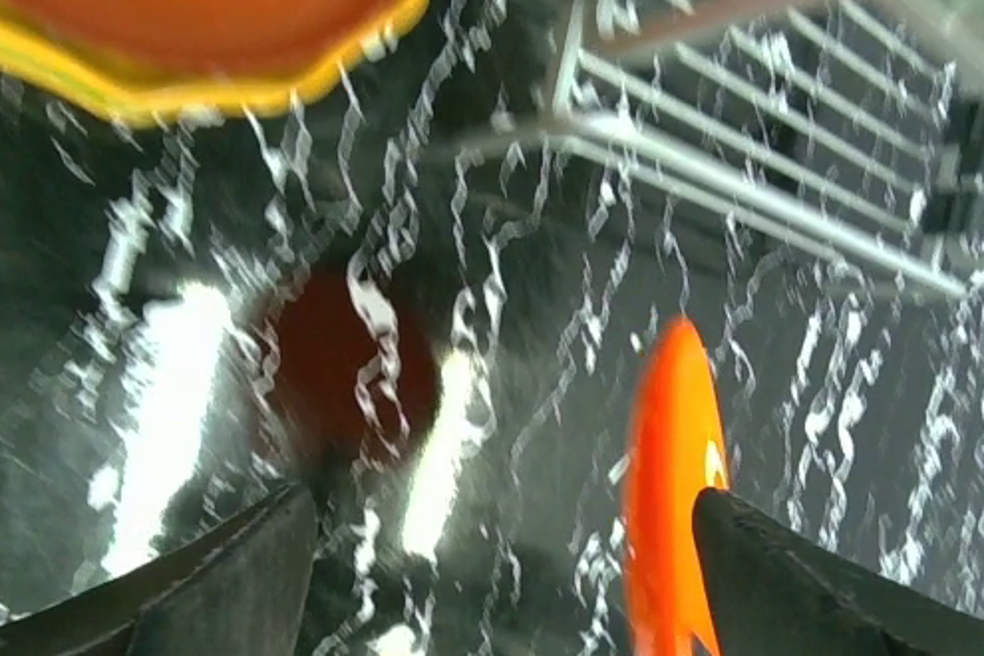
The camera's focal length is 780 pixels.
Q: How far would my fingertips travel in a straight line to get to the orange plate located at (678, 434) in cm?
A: 7.8 cm
